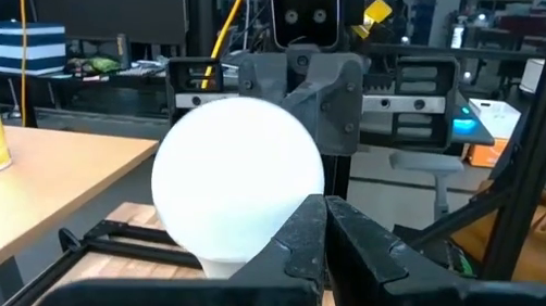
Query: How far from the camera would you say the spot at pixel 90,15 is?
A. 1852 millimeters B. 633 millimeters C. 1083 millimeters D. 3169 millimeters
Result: D
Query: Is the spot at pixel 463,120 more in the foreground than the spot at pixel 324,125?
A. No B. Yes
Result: A
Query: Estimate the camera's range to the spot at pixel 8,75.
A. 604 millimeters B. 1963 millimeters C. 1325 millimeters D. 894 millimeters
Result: B
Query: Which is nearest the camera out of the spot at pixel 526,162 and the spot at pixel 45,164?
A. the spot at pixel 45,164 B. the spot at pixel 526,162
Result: B
